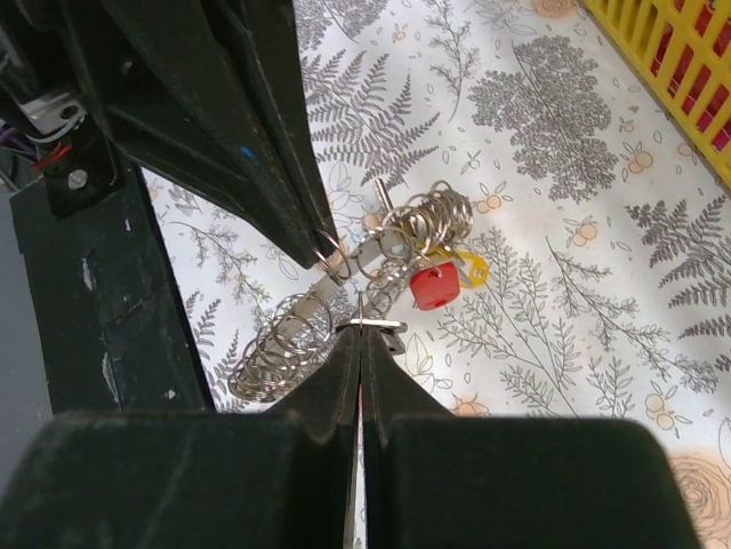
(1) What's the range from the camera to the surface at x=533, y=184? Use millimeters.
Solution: Around 295 millimeters.
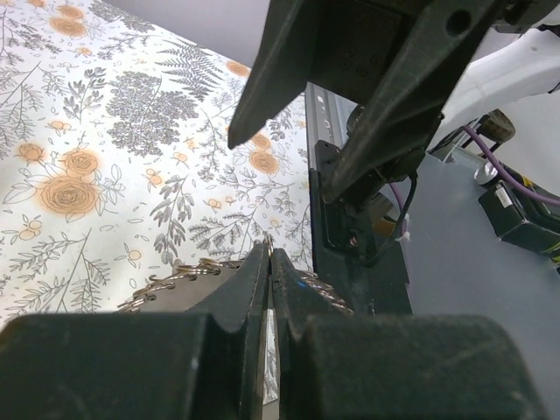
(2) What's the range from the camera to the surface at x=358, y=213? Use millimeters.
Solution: Around 435 millimeters.
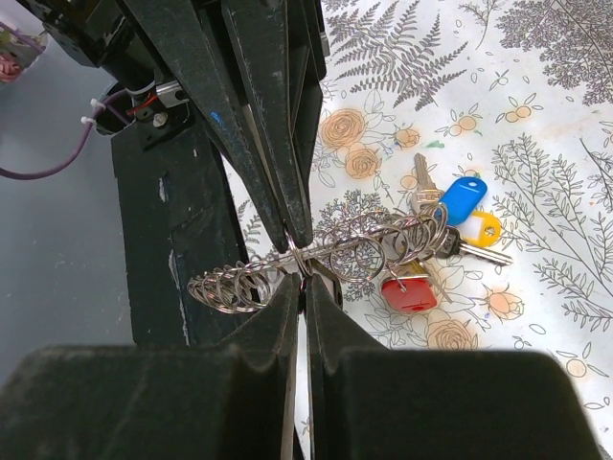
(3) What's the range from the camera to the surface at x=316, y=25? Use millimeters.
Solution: Around 146 millimeters.
